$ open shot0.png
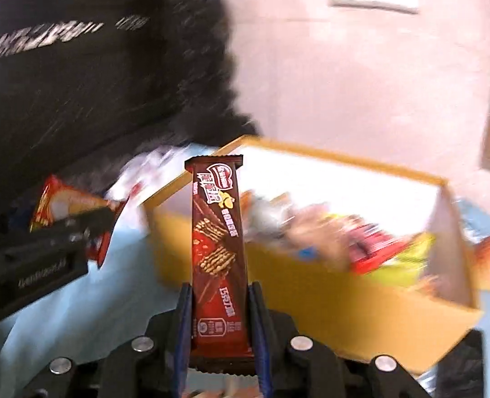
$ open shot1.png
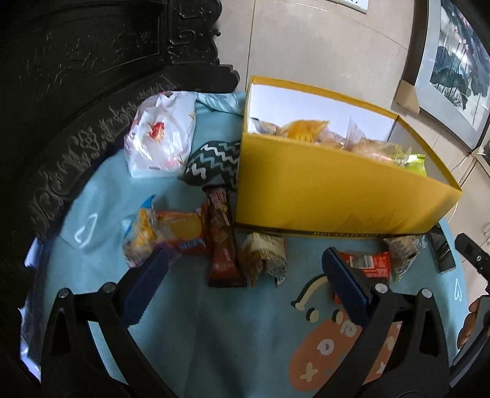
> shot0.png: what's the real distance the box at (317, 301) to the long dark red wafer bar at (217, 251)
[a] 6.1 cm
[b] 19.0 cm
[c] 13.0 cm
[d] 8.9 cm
[c] 13.0 cm
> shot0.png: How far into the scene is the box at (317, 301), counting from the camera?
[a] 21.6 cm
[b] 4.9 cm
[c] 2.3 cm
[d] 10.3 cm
[a] 21.6 cm
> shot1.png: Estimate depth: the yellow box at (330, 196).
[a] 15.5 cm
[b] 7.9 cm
[a] 15.5 cm
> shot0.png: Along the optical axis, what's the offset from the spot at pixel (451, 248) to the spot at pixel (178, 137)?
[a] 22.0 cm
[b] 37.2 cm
[b] 37.2 cm
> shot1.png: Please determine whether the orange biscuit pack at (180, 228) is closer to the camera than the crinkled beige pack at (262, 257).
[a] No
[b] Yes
[a] No
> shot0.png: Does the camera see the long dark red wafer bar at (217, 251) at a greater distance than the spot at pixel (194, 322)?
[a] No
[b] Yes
[b] Yes
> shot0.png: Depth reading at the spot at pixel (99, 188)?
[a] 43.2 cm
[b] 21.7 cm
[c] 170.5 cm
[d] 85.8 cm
[a] 43.2 cm
